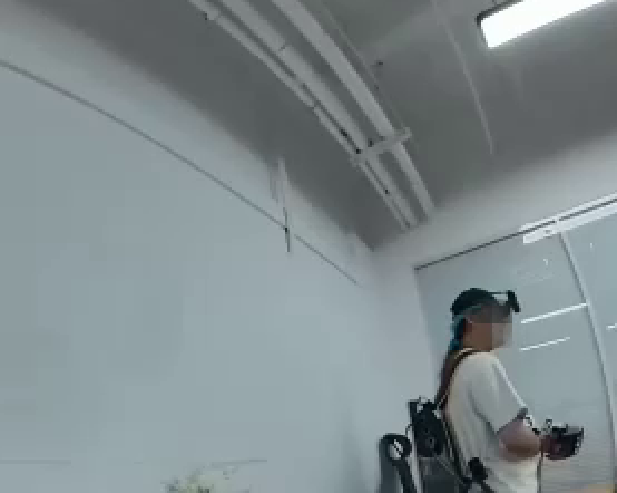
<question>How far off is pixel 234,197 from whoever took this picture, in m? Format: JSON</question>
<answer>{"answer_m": 1.470}</answer>
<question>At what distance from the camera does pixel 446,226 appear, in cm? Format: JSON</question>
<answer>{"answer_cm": 283.8}</answer>
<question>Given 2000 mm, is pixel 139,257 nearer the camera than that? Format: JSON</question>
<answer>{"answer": true}</answer>
